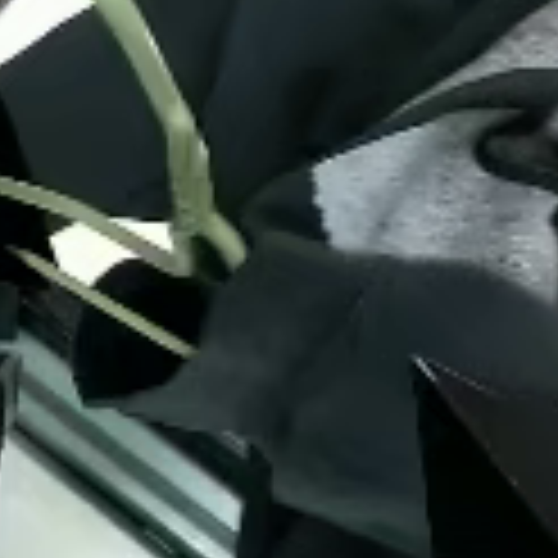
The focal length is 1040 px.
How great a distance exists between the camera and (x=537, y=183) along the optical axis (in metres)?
0.383

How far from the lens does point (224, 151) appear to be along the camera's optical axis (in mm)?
445

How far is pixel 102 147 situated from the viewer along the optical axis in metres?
0.483

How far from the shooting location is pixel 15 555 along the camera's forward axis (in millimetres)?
494

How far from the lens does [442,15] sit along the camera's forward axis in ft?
1.454

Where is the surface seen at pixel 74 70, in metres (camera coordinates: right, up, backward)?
(-0.098, 0.100, -0.492)

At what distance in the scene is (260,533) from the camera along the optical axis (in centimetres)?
46.3

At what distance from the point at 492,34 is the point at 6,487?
304 mm

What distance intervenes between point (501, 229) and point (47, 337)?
229mm

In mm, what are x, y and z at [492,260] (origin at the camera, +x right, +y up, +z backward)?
(75, 6, -372)

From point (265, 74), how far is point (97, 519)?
22.2 centimetres

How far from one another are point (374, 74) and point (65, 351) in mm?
194

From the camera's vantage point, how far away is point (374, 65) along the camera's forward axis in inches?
17.52

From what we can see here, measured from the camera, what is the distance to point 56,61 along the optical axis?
49.5 cm

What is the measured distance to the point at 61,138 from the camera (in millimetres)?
487

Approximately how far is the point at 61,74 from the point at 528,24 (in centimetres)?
21.9

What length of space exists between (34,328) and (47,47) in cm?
13.7

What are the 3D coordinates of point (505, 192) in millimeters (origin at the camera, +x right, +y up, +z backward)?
(82, 31, -382)
